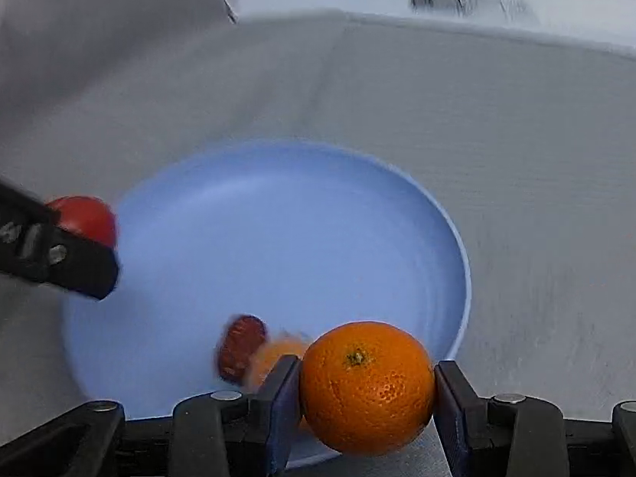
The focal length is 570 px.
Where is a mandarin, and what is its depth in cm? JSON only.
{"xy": [366, 385], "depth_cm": 12.2}
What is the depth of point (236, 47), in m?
0.464
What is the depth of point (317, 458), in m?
0.206
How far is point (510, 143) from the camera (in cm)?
37.4
